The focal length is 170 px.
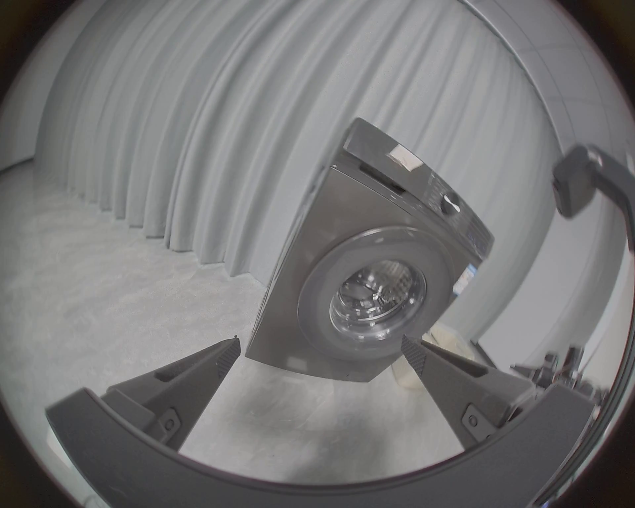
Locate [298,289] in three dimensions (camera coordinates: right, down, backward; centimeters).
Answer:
(-4.7, 9.2, -44.0)

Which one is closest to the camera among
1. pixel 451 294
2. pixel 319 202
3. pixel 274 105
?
pixel 319 202

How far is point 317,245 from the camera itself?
1.292 ft

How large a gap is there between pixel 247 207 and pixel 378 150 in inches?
26.81

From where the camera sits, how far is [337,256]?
377 millimetres

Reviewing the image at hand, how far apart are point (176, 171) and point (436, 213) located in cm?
108.8

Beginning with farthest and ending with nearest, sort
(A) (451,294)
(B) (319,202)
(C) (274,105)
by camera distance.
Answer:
1. (C) (274,105)
2. (A) (451,294)
3. (B) (319,202)

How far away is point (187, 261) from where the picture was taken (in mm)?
856

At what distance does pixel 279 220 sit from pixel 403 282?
651 millimetres

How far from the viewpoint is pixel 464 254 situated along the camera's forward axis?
419 millimetres

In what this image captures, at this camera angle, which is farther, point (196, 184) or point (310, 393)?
point (196, 184)

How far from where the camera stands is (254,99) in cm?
58.5

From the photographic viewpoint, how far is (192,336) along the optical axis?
1.779ft

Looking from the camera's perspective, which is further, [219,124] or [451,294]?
[219,124]

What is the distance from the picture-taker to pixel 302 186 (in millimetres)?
793

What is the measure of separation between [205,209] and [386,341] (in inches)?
41.15

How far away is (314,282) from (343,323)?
0.241m

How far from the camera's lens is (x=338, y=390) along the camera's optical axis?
0.631 metres

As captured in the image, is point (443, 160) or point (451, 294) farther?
point (443, 160)

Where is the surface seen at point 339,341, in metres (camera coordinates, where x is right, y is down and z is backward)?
(0.076, 0.290, -0.527)

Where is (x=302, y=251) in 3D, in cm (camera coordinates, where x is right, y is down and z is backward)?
(-3.4, -0.5, -39.9)

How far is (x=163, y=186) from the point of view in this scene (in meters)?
0.714

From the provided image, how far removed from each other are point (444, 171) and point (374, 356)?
1025mm
